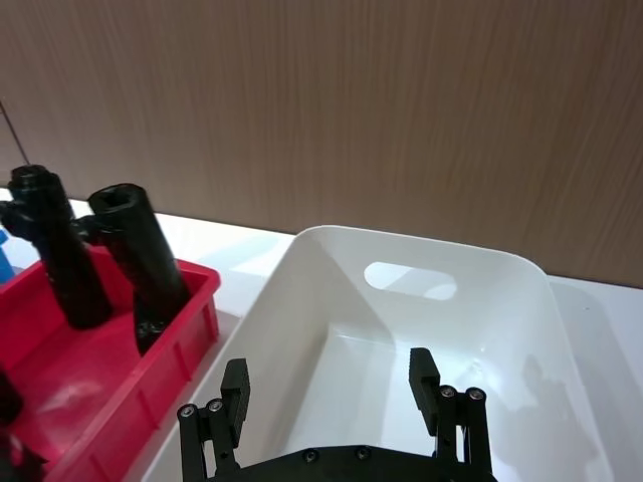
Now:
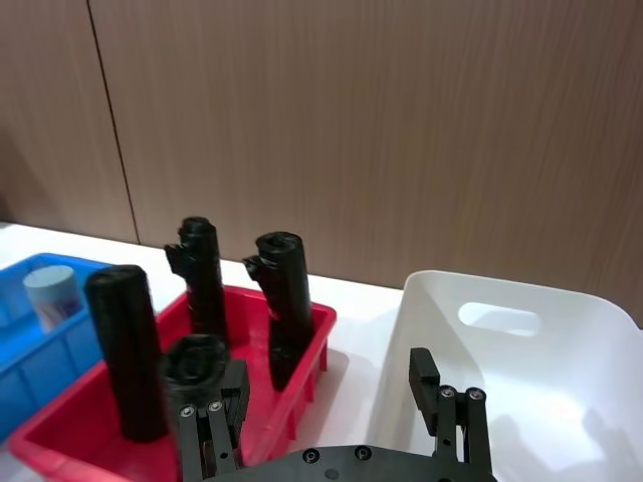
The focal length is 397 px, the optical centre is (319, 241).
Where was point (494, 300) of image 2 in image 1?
[403, 260]
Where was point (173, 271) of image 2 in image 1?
[13, 234]
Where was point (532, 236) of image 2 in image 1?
[469, 177]
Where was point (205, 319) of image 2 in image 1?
[67, 288]
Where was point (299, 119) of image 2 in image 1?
[189, 36]
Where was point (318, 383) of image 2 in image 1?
[204, 356]
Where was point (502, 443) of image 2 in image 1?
[400, 423]
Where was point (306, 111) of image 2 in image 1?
[196, 25]
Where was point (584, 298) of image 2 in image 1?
[504, 257]
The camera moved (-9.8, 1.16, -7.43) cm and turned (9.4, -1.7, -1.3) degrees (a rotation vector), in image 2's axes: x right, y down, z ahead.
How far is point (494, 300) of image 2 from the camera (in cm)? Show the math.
In image 1: (403, 260)
Lens distortion: small
Without the rotation = (403, 260) rotated by (-9.4, 1.7, 1.3) degrees = (416, 329)
Parallax in x = 416 - 494 = -78 px
Pixels from centre = 416 - 319 = 97 px
Depth = (focal length * move right - pixels from centre * move ahead) / parallax = (397 * (-9.8) - 97 * (-7.43)) / (-78) = (-3890.6 - (-720.71)) / (-78) = -3169.89 / (-78) = 40.6 cm
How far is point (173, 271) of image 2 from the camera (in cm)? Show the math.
In image 1: (13, 234)
Lens distortion: small
Without the rotation = (13, 234) rotated by (-9.4, 1.7, 1.3) degrees = (28, 292)
Parallax in x = 28 - 173 = -145 px
Pixels from centre = 28 - 319 = -291 px
Depth = (focal length * move right - pixels from centre * move ahead) / parallax = (397 * (-9.8) - (-291) * (-7.43)) / (-145) = (-3890.6 - 2162.13) / (-145) = -6052.73 / (-145) = 41.7 cm
